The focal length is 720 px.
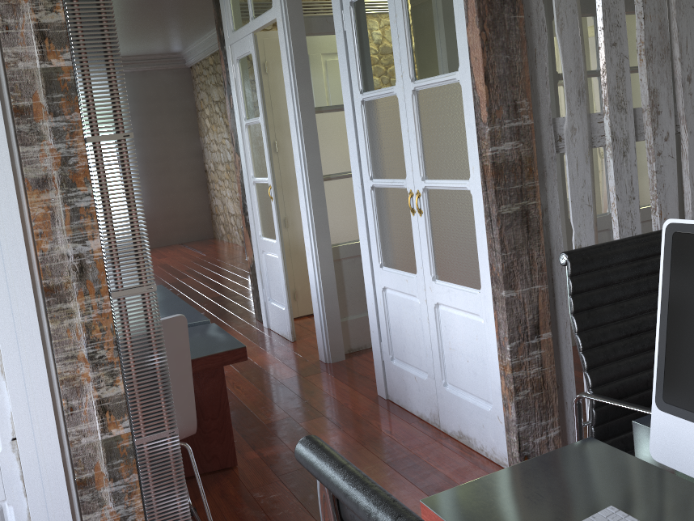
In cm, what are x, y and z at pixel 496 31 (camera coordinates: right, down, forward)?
(46, -71, 217)

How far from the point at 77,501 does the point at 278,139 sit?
4.01m

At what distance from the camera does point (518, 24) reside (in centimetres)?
220

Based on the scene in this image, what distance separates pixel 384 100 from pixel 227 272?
17.6 ft

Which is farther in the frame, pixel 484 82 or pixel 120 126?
pixel 484 82

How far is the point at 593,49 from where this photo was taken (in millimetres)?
8843

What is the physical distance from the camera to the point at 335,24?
3606mm

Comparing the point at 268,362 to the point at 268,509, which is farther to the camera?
the point at 268,362

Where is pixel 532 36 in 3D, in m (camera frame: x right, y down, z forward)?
(0.60, -0.73, 2.28)

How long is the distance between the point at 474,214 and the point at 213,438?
1.53 metres

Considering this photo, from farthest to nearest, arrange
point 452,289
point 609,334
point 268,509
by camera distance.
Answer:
point 452,289 > point 268,509 > point 609,334

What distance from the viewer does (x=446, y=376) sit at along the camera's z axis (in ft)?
10.8

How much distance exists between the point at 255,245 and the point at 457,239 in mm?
2795

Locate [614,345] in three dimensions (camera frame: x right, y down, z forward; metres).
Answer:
(0.75, 0.24, 2.04)

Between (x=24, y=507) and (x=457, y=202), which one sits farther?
(x=457, y=202)

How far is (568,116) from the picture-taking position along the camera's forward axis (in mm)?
2377

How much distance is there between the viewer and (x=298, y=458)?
0.98 m

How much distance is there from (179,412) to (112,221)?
84cm

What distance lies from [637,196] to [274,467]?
1.91 meters

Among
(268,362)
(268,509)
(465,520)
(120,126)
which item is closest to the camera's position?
(465,520)

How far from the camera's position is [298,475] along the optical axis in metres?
3.15

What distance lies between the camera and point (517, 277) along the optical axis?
2301 millimetres

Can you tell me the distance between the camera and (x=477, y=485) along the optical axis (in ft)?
4.57
